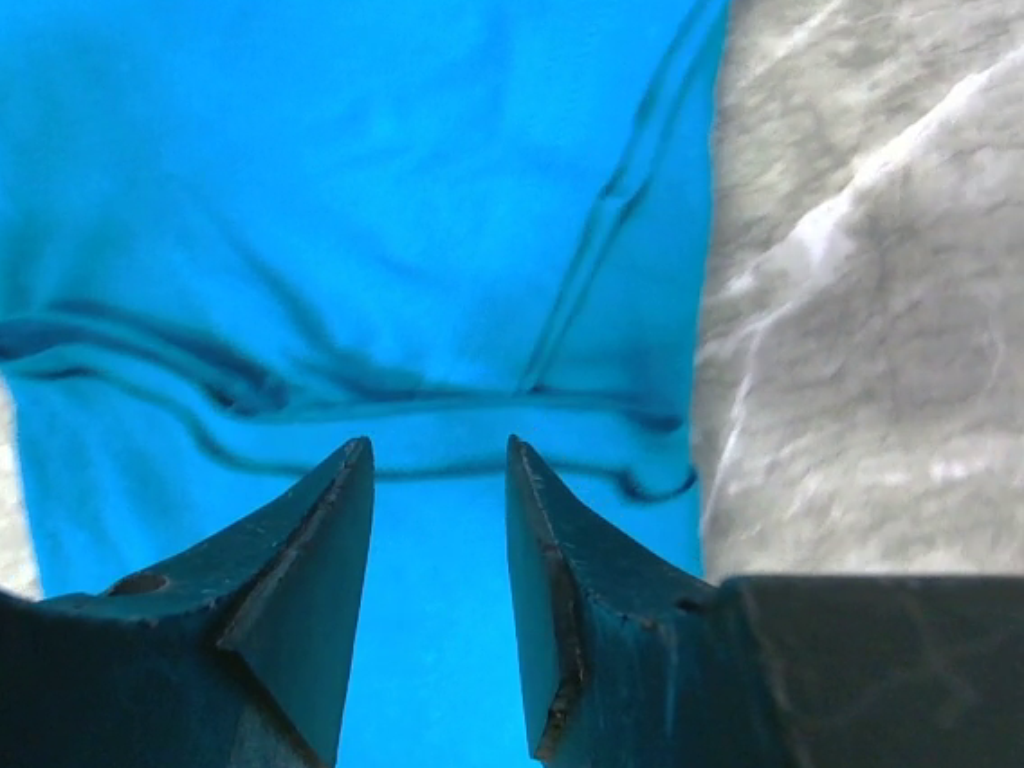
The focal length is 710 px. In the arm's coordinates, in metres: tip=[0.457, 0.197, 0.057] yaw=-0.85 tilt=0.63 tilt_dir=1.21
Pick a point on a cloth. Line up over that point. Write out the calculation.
Cloth: pixel (305, 197)
Where the gripper would land: (490, 396)
Gap right in the image ≈ -0.049 m
Gap up in the image ≈ 0.049 m
Image right, in the arm's axes = (cos(yaw), sin(yaw)) = (cos(-0.85), sin(-0.85)) = (0.660, -0.751)
Image up, in the arm's axes = (-sin(yaw), cos(yaw)) = (0.751, 0.660)
Move = gap right * image right + gap up * image up = -0.049 * (0.660, -0.751) + 0.049 * (0.751, 0.660) = (0.004, 0.069) m
New position = tip + move = (0.457, 0.197) + (0.004, 0.069) = (0.461, 0.266) m
Distance to move = sqrt(0.004^2 + 0.069^2) = 0.069 m
Lined up already (within 0.02 m)? 0.069 >= 0.02, so no
